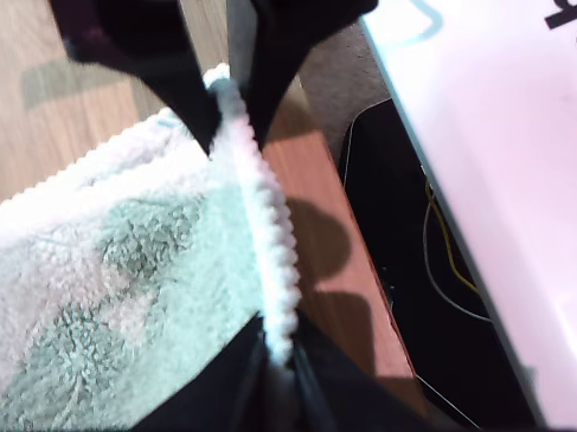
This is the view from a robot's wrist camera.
the towel seen at (88, 311) depth value (meters) ... 0.208
the towel seen at (88, 311)–the spot at (238, 86) distance (meters) ... 0.107
the spot at (526, 76) distance to camera (meters) ... 0.198
distance from camera to the spot at (557, 251) (meters) ... 0.189
closest between the spot at (162, 194) and the spot at (238, 86) ... spot at (238, 86)
point-to-point distance the spot at (543, 92)–the spot at (557, 251) (meters) ... 0.056
